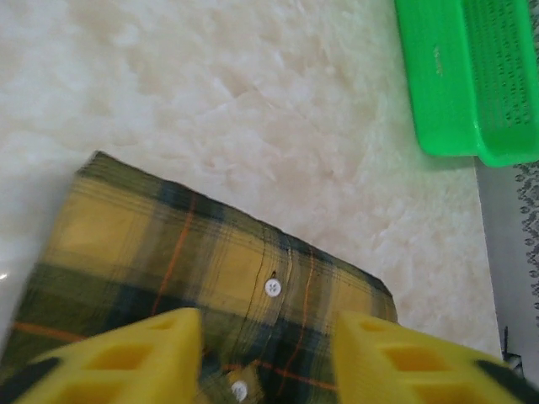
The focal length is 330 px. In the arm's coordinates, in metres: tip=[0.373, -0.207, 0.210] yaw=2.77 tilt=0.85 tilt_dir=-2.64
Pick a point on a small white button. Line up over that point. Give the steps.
Small white button: pixel (240, 386)
Spot straight below the gripper: (132, 287)
Error right in the picture ≈ 0.073 m
Error up in the picture ≈ -0.070 m
Picture right, in the arm's axes = (cos(yaw), sin(yaw)) = (cos(2.77), sin(2.77)) = (-0.932, 0.363)
Picture up, in the arm's axes = (-sin(yaw), cos(yaw)) = (-0.363, -0.932)
Move = error right * picture right + error up * picture up = 0.073 * (-0.932, 0.363) + (-0.070) * (-0.363, -0.932) = (-0.043, 0.092) m
Target = tip + move = (0.373, -0.207) + (-0.043, 0.092) = (0.330, -0.115) m
Length of the move = sqrt((-0.043)^2 + 0.092^2) = 0.102 m
Lined up before the move (within 0.02 m)? 0.102 >= 0.02, so no
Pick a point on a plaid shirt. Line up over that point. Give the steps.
Plaid shirt: pixel (141, 246)
Spot straight below the gripper: (132, 287)
Error right in the picture ≈ 0.004 m
Error up in the picture ≈ 0.026 m
Picture right, in the arm's axes = (cos(yaw), sin(yaw)) = (cos(2.77), sin(2.77)) = (-0.932, 0.363)
Picture up, in the arm's axes = (-sin(yaw), cos(yaw)) = (-0.363, -0.932)
Move = error right * picture right + error up * picture up = 0.004 * (-0.932, 0.363) + 0.026 * (-0.363, -0.932) = (-0.013, -0.023) m
Target = tip + move = (0.373, -0.207) + (-0.013, -0.023) = (0.360, -0.230) m
Length of the move = sqrt((-0.013)^2 + (-0.023)^2) = 0.026 m
Lined up before the move (within 0.02 m)? 0.026 >= 0.02, so no
